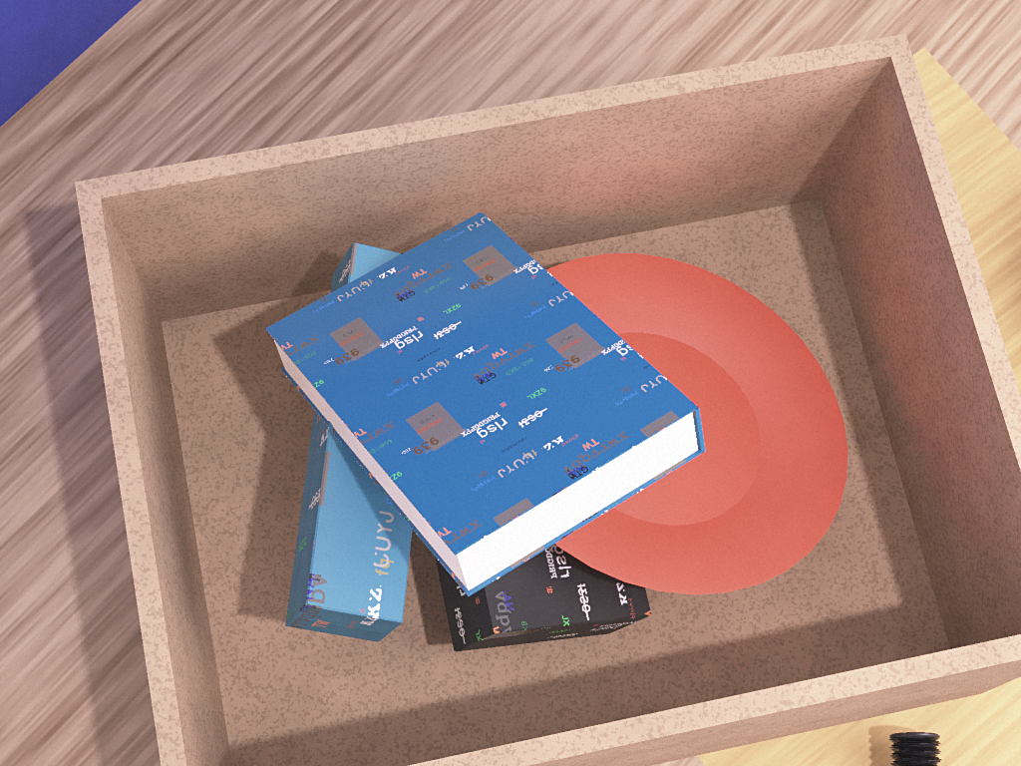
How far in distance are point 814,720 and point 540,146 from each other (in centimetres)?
30.7

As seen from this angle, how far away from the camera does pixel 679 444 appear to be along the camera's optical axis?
0.721 meters

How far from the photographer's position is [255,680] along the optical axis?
2.864ft

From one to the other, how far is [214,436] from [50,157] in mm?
196

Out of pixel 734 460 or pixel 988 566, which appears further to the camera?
pixel 734 460

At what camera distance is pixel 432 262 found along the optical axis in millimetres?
809

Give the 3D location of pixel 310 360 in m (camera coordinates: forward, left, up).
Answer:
(0.775, 0.092, 0.010)

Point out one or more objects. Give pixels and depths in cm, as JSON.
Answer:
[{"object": "book", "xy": [485, 399], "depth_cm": 73.7}]

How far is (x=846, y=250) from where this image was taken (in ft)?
3.069

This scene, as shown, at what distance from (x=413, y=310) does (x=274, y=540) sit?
179 mm

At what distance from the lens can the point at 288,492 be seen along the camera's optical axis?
90.4 cm

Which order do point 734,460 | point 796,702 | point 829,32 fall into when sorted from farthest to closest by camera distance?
point 829,32 > point 734,460 > point 796,702

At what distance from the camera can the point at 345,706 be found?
0.870 m

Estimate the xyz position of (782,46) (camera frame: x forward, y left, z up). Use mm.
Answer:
(999, -161, 200)

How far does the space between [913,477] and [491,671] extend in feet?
0.809

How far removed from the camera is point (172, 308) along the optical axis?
0.917 m

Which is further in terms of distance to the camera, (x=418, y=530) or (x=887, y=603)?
(x=887, y=603)

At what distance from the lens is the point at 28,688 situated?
2.859ft
